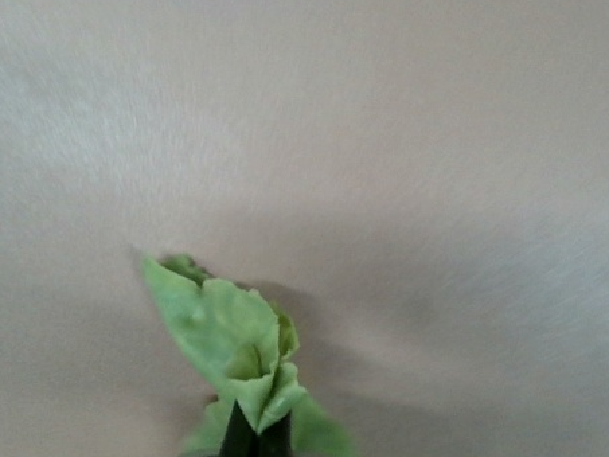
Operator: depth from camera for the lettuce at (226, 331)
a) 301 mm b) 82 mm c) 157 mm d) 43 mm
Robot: c
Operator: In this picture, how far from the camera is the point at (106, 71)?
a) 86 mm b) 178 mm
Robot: b
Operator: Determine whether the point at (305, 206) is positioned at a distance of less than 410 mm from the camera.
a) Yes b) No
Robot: a
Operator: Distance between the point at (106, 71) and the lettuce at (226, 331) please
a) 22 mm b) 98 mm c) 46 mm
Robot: b
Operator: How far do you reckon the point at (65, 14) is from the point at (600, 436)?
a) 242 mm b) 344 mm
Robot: a
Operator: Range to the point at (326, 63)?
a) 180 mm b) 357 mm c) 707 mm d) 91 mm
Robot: a
